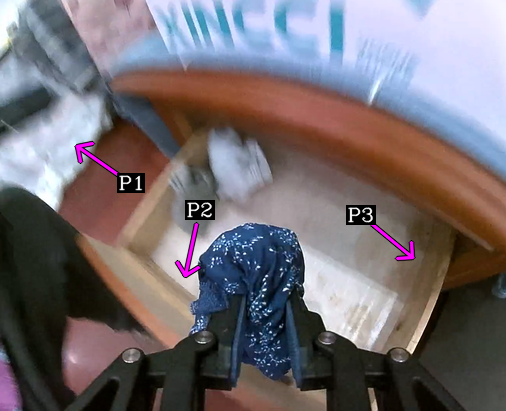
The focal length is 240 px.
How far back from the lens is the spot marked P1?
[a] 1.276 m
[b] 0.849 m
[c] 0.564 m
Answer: [b]
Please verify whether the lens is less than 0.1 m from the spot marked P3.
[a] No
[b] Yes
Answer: [a]
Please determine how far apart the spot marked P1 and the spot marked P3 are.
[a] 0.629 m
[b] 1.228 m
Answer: [b]
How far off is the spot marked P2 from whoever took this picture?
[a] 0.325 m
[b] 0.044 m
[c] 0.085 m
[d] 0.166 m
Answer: [a]
